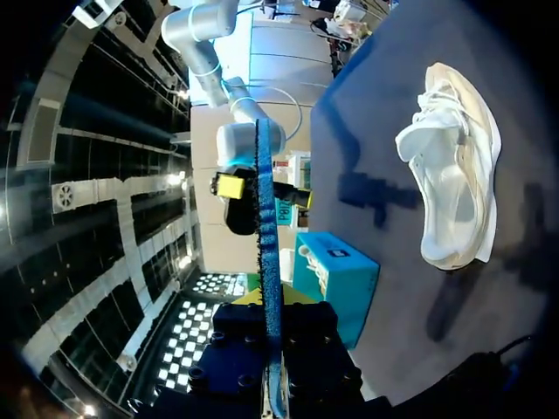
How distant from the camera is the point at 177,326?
5.452 metres

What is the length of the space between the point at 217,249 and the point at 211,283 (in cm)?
626.6

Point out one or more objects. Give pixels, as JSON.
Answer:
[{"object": "sneaker", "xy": [454, 193]}]

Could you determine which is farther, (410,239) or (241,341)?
(410,239)

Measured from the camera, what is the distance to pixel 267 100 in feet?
6.164

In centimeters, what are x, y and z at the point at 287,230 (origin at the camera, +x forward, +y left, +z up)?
(253.0, -13.9, -23.1)

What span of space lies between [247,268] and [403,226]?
2.637 m

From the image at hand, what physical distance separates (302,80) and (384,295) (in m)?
2.404

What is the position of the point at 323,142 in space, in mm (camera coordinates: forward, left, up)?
(773, -207, 322)

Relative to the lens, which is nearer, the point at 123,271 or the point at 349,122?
the point at 349,122

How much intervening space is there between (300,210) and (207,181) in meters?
1.238

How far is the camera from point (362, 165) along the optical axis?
0.469 m

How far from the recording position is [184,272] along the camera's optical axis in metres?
7.866

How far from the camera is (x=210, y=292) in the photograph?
7455 mm

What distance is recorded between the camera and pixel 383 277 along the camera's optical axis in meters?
0.366

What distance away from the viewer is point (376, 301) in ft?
1.231

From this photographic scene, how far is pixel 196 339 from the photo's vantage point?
5.191 metres

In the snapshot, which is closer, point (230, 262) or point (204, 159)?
point (204, 159)
